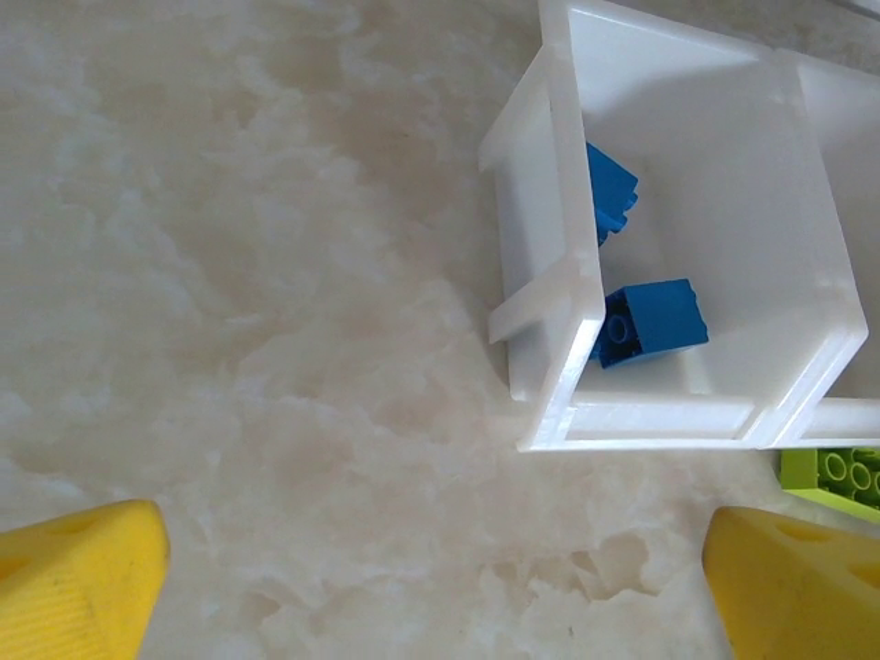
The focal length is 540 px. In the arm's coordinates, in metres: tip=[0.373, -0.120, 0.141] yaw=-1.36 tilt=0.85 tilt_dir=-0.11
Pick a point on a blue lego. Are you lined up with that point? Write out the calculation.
Blue lego: at (652, 319)
Spot straight below the gripper: (321, 527)
Offset right in the picture ≈ 0.134 m
Offset up in the picture ≈ 0.089 m
Picture right, in the arm's axes = (cos(yaw), sin(yaw)) = (cos(-1.36), sin(-1.36)) = (0.209, -0.978)
Picture up, in the arm's axes = (-sin(yaw), cos(yaw)) = (0.978, 0.209)
Move = offset right × picture right + offset up × picture up = 0.134 × (0.209, -0.978) + 0.089 × (0.978, 0.209) = (0.115, -0.112) m
New position = tip + move = (0.373, -0.120) + (0.115, -0.112) = (0.488, -0.232) m
Distance to move = √(0.115² + (-0.112)²) = 0.161 m
Lined up (within 0.02 m)? 0.161 ≥ 0.02, so no
